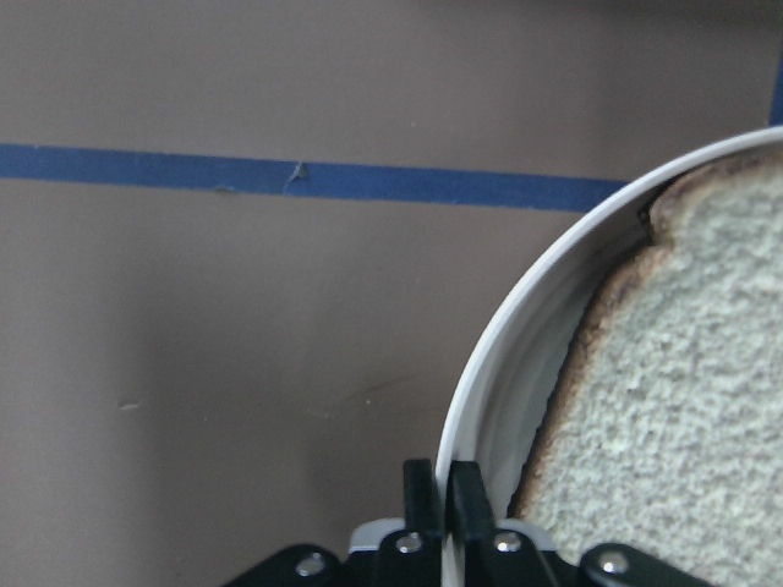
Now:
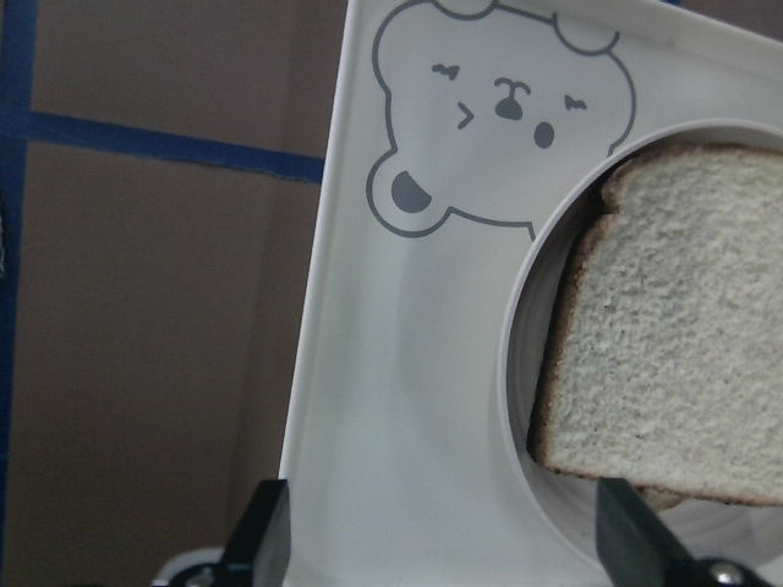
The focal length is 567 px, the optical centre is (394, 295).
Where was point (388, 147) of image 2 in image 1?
out of view
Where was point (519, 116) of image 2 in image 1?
out of view
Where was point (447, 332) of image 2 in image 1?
out of view
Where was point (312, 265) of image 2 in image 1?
out of view
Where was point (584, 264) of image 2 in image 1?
moved
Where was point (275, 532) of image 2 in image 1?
on the gripper
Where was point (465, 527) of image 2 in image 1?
out of view
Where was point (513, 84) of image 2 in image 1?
out of view
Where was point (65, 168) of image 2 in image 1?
out of view
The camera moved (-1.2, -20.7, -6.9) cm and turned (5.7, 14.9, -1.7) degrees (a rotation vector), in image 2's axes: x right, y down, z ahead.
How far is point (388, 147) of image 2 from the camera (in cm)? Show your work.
In image 1: out of view, so can't triangulate
Estimated depth ≈ 21.9 cm
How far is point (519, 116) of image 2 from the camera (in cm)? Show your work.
In image 1: out of view, so can't triangulate
Estimated depth ≈ 23.1 cm
